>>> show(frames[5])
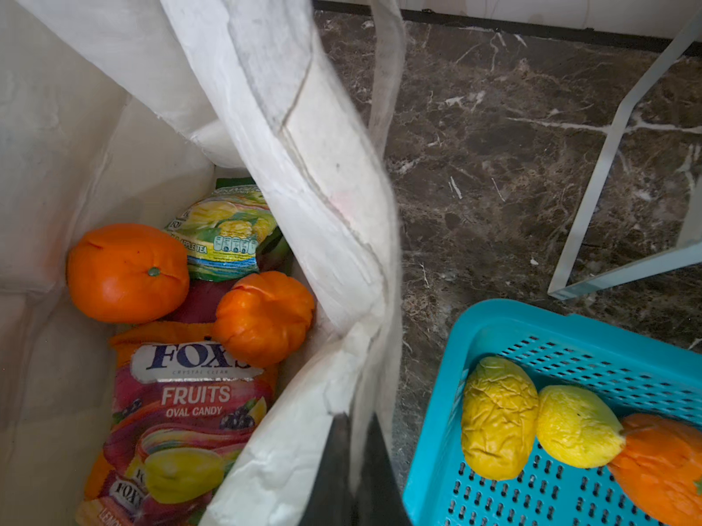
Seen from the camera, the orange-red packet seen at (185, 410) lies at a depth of 18.3 cm.
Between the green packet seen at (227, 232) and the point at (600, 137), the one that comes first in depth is the green packet seen at (227, 232).
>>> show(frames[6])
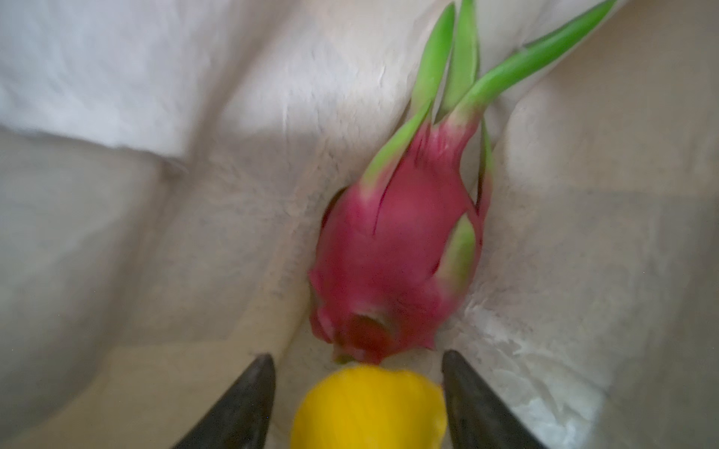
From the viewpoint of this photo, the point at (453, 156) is 12.2 cm away.
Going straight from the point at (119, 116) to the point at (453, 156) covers 12.1 cm.
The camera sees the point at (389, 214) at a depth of 11.1 cm.
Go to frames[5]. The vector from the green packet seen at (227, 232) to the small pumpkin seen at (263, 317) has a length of 7.3 cm.
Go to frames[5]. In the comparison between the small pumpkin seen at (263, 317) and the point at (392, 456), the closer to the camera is the small pumpkin seen at (263, 317).
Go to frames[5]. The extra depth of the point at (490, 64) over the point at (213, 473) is 16.1 cm.
